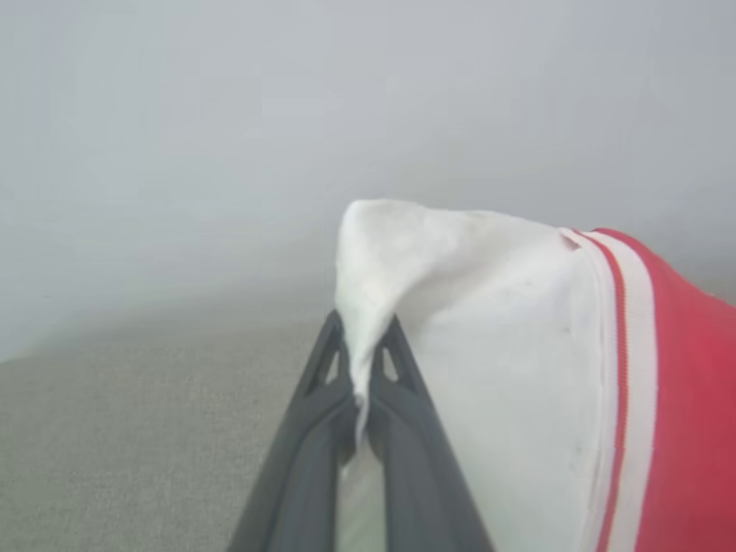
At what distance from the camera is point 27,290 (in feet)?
1.845

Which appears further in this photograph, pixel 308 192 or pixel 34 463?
pixel 308 192

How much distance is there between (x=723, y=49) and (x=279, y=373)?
1.843ft

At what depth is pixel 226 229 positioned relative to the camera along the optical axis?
1.780ft

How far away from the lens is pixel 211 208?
52.4cm

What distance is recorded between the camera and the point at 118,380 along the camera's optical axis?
15.72 inches

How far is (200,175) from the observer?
0.500 metres

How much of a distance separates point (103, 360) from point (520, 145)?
47.0 cm

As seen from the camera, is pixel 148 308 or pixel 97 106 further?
pixel 148 308

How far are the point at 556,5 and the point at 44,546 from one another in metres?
0.586

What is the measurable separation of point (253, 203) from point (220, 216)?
40 millimetres

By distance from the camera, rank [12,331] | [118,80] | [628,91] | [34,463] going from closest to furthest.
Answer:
1. [34,463]
2. [118,80]
3. [628,91]
4. [12,331]

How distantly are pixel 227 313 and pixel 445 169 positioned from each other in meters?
0.328

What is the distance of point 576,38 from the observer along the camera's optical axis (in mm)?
459

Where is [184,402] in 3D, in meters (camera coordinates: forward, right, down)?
(0.374, -0.145, 0.100)

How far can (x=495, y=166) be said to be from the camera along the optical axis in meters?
0.533

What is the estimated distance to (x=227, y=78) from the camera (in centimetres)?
44.5

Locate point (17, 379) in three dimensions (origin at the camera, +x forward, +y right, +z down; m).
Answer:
(0.411, -0.305, 0.090)

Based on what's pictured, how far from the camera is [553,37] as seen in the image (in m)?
0.456

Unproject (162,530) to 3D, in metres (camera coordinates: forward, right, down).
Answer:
(0.291, -0.128, 0.158)

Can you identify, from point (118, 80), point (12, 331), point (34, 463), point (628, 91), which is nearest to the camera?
point (34, 463)

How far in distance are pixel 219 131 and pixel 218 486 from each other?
0.329 metres

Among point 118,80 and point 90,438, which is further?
point 118,80
